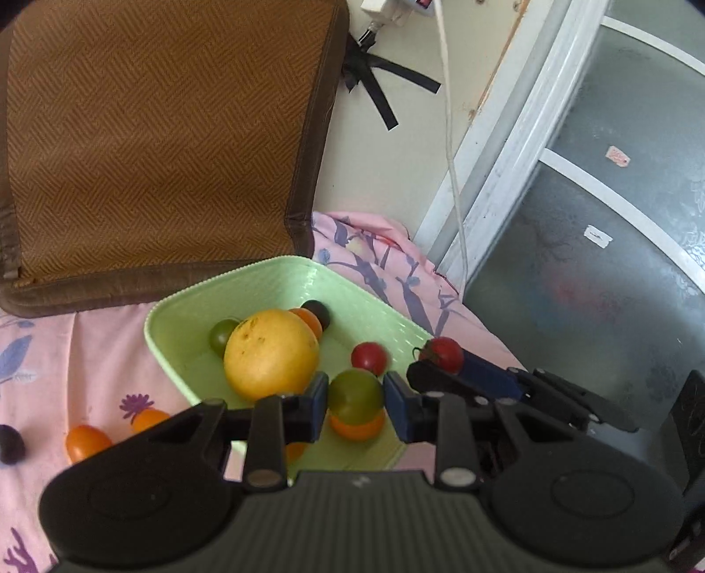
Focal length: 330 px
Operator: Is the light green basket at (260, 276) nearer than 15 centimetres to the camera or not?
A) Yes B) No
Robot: B
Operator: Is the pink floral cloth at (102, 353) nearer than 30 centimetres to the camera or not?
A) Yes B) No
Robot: A
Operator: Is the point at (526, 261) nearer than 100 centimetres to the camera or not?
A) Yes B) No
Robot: A
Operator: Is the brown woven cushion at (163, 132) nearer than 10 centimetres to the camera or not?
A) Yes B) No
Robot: B
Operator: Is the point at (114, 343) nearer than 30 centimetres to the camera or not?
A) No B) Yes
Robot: B
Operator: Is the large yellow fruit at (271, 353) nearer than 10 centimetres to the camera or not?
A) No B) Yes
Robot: A
